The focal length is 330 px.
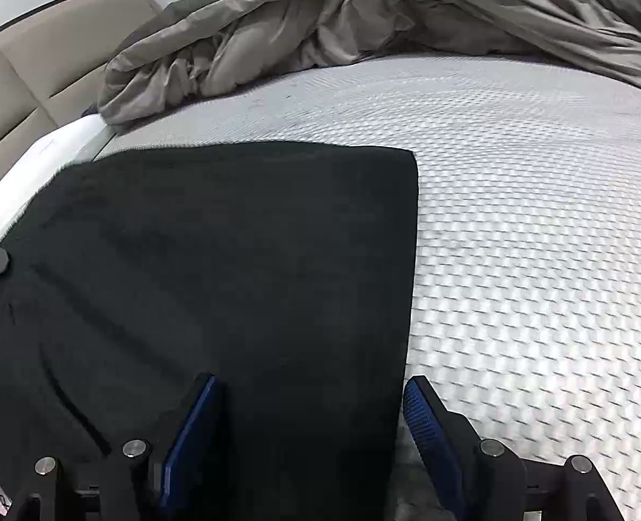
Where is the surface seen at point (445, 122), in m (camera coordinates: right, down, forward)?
(0.133, -0.150, 0.314)

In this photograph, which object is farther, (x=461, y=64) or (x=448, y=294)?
(x=461, y=64)

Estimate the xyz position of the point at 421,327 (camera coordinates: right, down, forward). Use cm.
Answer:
(5.2, 3.3, 16.1)

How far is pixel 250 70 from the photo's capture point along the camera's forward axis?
22.31 inches

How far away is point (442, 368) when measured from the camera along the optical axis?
0.475 feet

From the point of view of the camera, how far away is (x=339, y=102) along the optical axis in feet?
1.39

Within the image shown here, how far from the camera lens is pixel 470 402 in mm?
130

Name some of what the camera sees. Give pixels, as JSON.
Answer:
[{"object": "white textured mattress", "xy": [567, 231]}, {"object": "crumpled grey duvet", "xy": [378, 9]}]

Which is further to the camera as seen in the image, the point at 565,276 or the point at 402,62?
the point at 402,62

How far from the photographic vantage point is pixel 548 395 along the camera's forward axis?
0.12 metres

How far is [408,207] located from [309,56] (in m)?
0.53

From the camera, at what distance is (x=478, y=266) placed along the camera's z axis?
0.18m

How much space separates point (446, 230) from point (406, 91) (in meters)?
0.29

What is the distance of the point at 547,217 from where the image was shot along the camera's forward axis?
0.19 m

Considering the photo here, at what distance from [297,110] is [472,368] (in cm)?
41.9

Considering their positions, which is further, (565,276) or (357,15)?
(357,15)

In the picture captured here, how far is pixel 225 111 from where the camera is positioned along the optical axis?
0.54 m

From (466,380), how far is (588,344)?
7.7 centimetres
